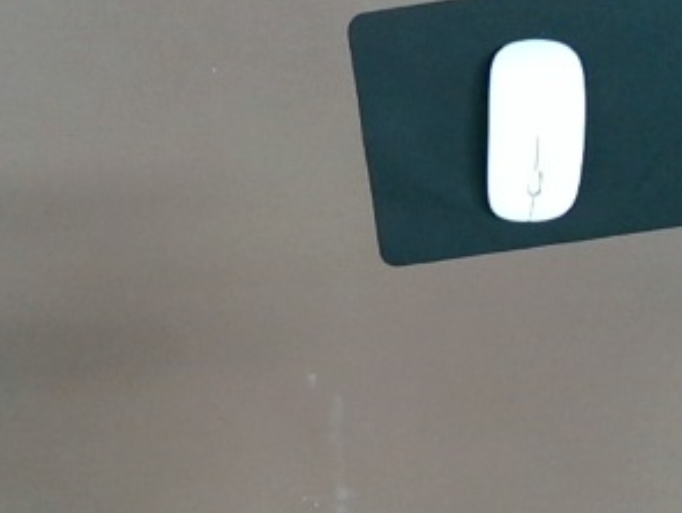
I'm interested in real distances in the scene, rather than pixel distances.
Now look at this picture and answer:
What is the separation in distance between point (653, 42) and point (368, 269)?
22.6cm

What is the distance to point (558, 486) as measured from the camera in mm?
630

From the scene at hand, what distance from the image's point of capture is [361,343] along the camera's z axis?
60.2 centimetres

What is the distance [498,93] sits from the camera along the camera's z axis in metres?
0.545

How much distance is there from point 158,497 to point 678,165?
1.353ft

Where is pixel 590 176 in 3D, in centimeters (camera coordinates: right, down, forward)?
(15.8, -5.1, 57.7)

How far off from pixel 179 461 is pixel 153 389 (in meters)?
0.055

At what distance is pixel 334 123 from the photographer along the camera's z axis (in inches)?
22.24

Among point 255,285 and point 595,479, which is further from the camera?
point 595,479

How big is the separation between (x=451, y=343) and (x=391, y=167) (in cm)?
12.5

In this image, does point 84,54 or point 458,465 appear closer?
point 84,54

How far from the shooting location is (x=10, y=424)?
2.006 ft

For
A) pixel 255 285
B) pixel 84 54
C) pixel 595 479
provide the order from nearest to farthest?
pixel 84 54 < pixel 255 285 < pixel 595 479

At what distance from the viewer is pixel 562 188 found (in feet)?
1.839

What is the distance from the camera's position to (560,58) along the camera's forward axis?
0.544 meters

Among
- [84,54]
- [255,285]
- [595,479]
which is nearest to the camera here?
[84,54]

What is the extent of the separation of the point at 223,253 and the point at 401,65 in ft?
0.544

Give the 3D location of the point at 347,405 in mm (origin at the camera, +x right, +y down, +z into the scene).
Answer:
(4, 100, 613)

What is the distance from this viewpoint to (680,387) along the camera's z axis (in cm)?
61.4

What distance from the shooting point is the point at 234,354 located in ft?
1.975

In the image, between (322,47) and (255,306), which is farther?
(255,306)

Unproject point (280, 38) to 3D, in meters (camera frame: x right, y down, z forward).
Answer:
(-0.038, -0.136, 0.551)

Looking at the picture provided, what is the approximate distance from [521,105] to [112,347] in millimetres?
309
